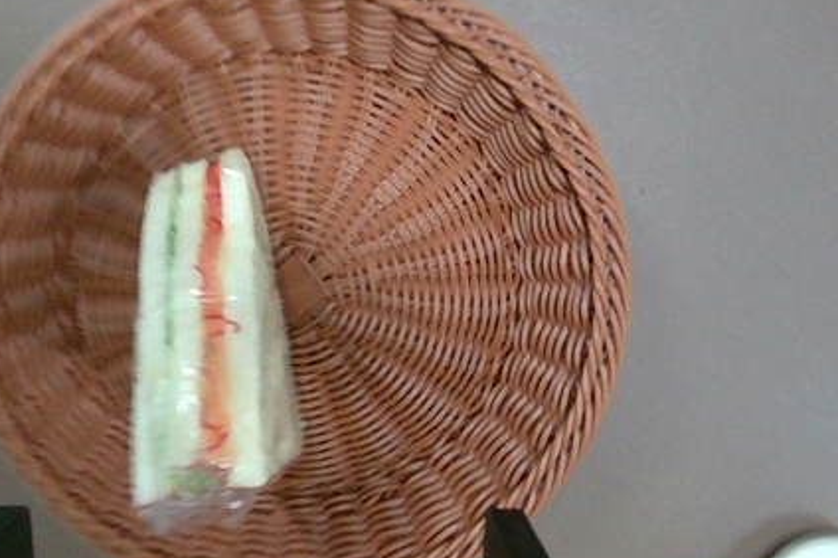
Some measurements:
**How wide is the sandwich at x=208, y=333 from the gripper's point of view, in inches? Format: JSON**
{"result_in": 2.5}

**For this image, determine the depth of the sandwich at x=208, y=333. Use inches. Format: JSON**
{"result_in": 11.7}

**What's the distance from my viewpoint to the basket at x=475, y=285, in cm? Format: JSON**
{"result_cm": 37.1}

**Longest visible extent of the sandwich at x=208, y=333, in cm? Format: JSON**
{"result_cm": 15.3}

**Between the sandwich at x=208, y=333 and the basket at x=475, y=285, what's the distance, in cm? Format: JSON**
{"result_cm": 14.0}

